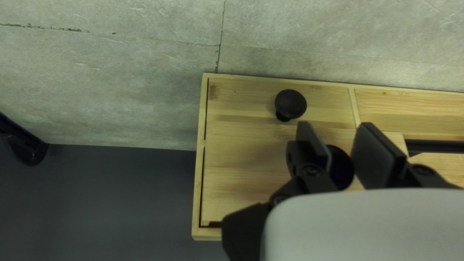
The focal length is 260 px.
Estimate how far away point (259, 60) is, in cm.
26.1
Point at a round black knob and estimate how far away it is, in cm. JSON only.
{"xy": [290, 101], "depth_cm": 22.8}
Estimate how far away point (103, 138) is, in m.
0.466
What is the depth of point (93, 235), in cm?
46.6
